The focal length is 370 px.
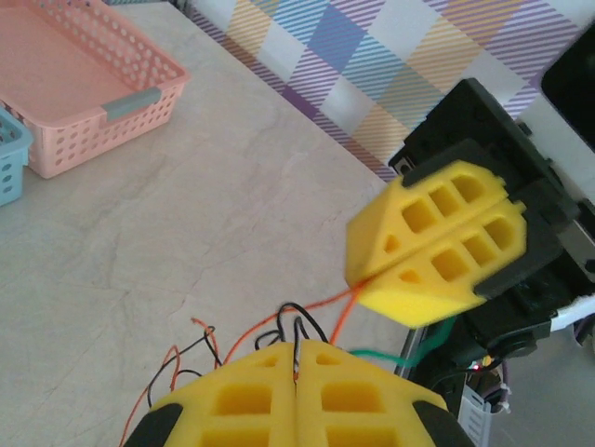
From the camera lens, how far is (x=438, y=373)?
1.469ft

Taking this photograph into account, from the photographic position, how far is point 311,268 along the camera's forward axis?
0.475 meters

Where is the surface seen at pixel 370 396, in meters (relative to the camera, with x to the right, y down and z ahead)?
(0.015, 0.033, 0.070)

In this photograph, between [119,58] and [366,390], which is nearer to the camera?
[366,390]

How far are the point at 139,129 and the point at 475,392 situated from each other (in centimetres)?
55.4

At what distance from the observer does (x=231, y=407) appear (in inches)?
2.85

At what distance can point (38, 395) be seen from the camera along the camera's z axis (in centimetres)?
27.4

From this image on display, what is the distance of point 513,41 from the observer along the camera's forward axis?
55.2cm

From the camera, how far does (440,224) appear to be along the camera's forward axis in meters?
0.124

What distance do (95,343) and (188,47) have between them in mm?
548

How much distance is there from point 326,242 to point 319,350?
1.427ft

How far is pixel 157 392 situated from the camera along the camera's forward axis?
311 millimetres

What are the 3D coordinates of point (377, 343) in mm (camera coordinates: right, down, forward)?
(106, 146, 450)

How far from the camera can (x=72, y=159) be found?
387mm

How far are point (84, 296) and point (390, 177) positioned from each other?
603 millimetres

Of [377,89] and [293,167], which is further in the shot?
[377,89]

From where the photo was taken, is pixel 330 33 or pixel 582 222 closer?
pixel 582 222
